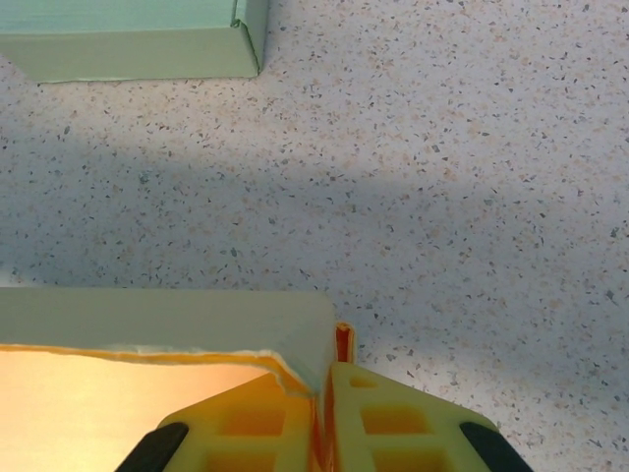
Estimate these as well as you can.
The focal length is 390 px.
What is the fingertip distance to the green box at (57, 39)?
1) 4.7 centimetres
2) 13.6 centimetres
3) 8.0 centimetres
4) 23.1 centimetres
4)
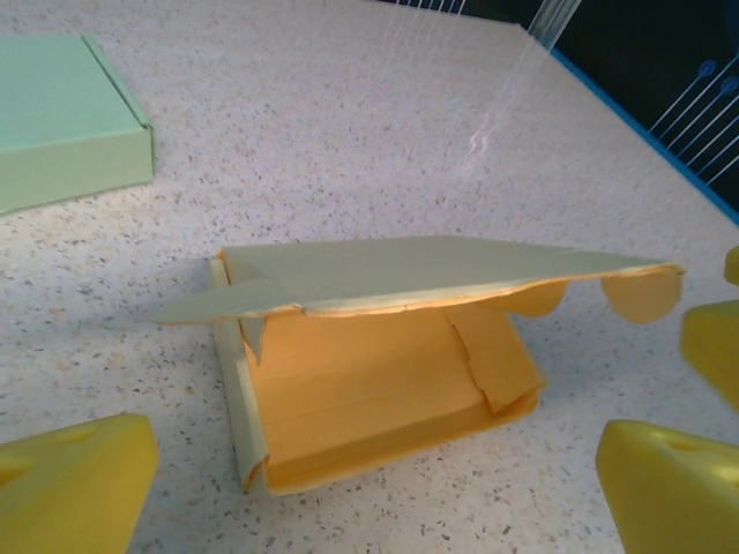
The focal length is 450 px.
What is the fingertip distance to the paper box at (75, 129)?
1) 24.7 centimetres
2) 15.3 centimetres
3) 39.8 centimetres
1)
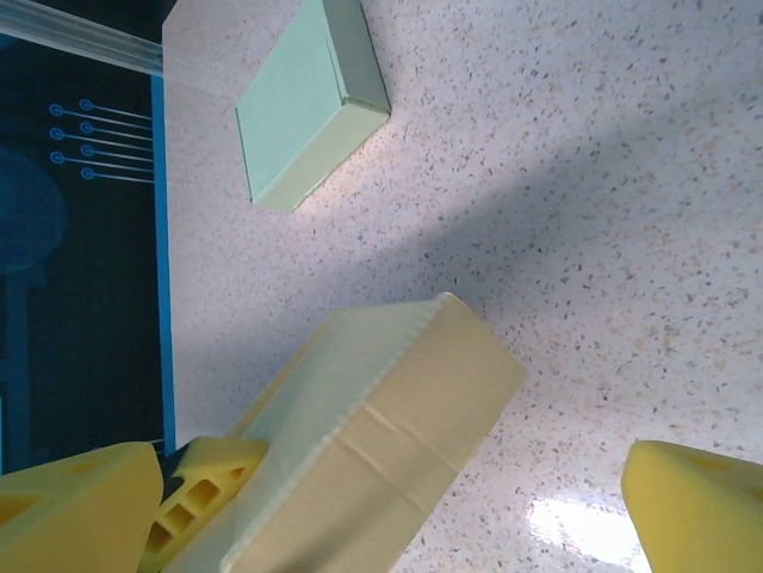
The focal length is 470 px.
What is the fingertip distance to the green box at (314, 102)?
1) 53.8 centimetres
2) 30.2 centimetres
2)
